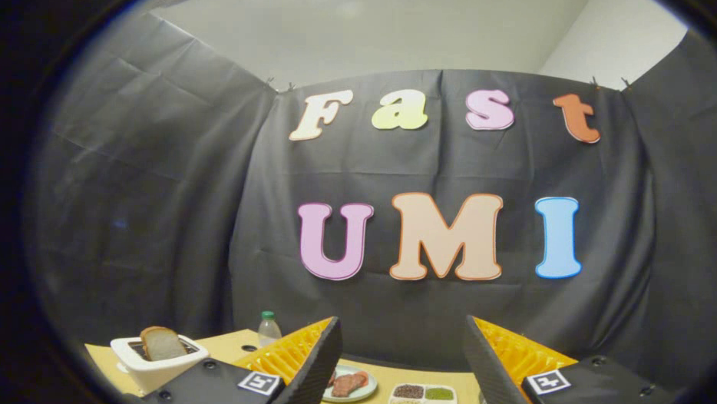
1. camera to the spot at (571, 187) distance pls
60.9 centimetres
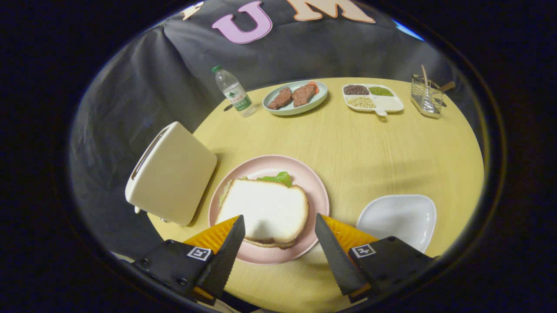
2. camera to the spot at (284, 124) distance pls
35.2 centimetres
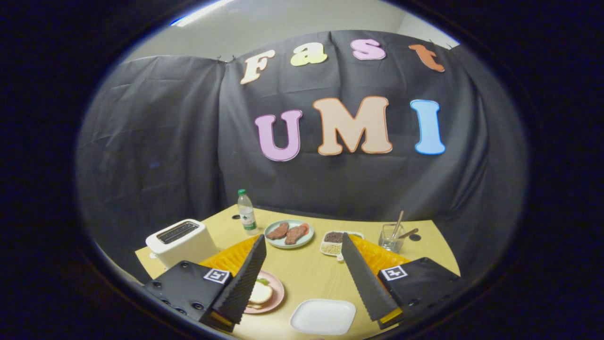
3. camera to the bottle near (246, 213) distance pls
56.4 centimetres
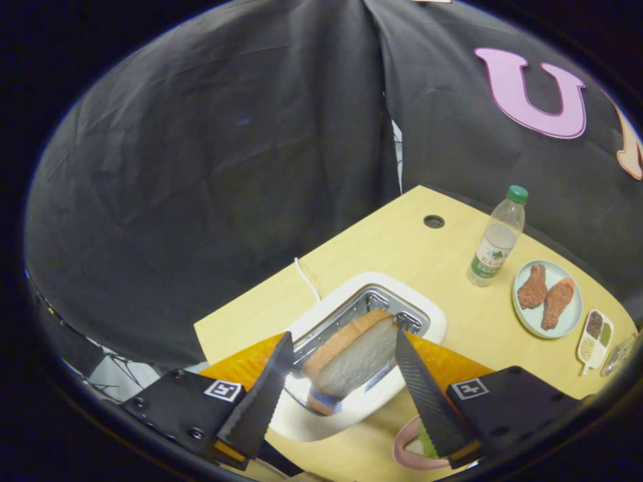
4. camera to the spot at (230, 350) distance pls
34.4 centimetres
